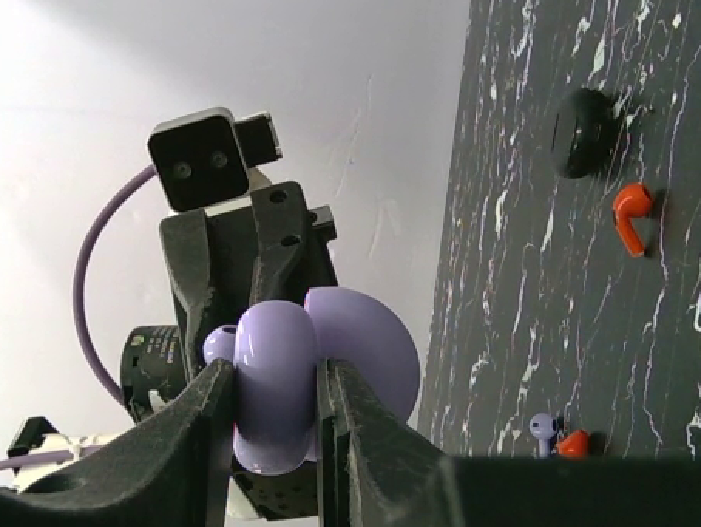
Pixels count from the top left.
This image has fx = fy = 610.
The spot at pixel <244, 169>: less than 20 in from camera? Yes.
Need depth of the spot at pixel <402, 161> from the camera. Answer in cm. Its depth is about 80.9 cm.
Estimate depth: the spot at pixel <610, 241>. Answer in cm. Roughly 32.1 cm from the viewpoint.
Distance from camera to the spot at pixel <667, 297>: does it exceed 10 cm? Yes.
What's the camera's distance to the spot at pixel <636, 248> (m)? It's about 0.284 m away.
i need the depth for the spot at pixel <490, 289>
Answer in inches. Approximately 21.1 in.
